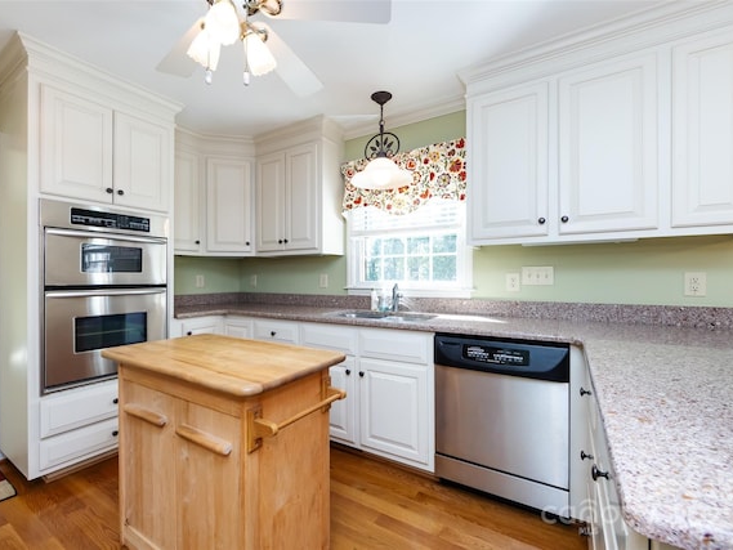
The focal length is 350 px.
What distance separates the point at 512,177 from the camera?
81.0 inches

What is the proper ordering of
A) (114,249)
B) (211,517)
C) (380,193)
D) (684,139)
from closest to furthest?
(211,517) → (684,139) → (114,249) → (380,193)

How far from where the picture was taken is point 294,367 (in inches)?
46.8

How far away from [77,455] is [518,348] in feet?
8.52

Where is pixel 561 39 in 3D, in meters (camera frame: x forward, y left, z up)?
(1.87, -1.02, 1.25)

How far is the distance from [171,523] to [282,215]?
7.49 feet

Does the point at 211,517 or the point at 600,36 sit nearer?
the point at 211,517

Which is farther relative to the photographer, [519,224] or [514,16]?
[519,224]

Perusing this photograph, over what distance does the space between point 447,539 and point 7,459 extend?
271 centimetres

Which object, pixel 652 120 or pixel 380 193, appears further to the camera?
pixel 380 193

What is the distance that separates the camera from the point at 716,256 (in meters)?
1.83

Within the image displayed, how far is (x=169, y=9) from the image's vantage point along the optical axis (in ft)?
5.33

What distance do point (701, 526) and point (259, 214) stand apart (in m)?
3.21

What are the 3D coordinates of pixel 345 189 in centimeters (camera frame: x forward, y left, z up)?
(296, 18, 73)

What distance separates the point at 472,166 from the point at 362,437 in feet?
6.10

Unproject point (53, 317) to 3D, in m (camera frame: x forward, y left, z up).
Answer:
(1.92, 1.78, -0.24)

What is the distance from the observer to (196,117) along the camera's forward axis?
279 centimetres

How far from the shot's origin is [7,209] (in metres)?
2.05

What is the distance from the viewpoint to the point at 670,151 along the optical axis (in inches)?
66.6

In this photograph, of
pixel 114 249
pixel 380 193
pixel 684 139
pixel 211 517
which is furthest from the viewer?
pixel 380 193

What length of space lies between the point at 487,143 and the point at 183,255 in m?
2.66

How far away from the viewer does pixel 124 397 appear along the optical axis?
1.41 meters

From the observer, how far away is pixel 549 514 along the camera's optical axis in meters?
1.74
